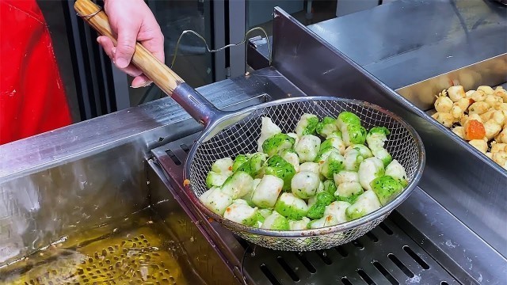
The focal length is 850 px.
What's the overall length of the basket rim (millimeters)? Leave out the unit. 243
closest to cam between the wire mesh basket at column 287, row 123 and the basket rim? basket rim
For the log: distance between the wire mesh basket at column 287, row 123 and the basket rim at column 311, row 231 (millimeters)? Leave out the unit. 246
